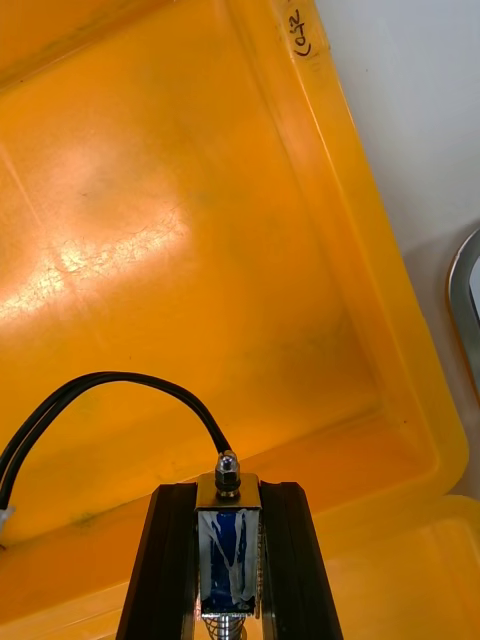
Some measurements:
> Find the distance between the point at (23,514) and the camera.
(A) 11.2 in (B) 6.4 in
A
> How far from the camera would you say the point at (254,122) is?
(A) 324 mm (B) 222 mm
B
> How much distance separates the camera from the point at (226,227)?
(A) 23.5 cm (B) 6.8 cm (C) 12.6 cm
A
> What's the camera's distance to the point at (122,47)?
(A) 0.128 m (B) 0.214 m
B
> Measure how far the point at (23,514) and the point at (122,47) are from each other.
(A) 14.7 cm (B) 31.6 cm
B
